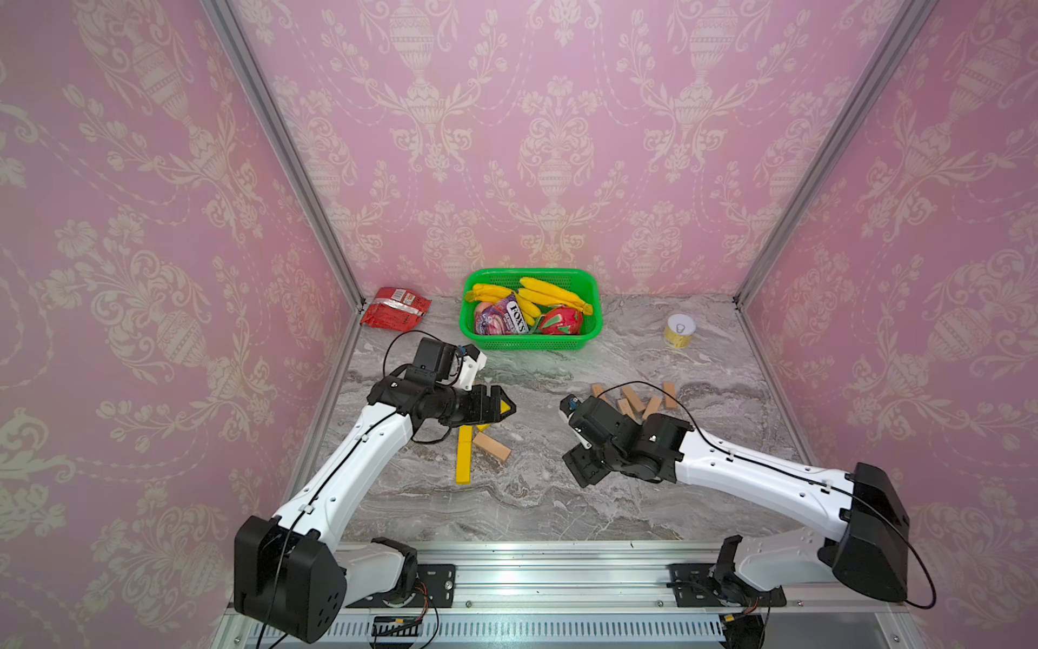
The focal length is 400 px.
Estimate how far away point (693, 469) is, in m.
0.51
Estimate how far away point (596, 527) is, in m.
0.82
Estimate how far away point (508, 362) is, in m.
1.09
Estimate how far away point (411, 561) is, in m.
0.68
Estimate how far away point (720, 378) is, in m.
1.05
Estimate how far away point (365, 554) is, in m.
0.59
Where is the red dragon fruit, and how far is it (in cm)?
(566, 321), 105.9 cm
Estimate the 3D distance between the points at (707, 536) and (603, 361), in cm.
46.5
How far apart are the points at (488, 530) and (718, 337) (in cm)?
80.4
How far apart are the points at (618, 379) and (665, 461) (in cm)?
53.5
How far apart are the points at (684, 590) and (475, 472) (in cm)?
46.5
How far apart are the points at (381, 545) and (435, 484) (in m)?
0.22
